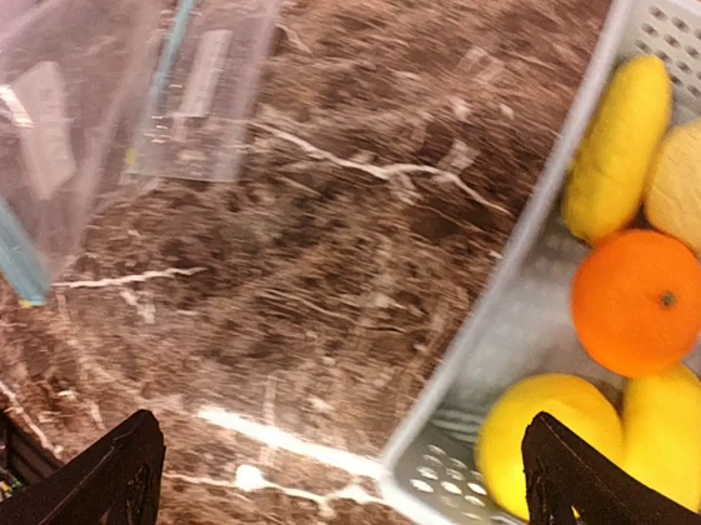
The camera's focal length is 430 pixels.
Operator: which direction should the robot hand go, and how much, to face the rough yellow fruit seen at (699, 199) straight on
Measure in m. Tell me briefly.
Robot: You'd go 0.169m to the right and 0.032m up.
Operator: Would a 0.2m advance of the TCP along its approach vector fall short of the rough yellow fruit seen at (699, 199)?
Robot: no
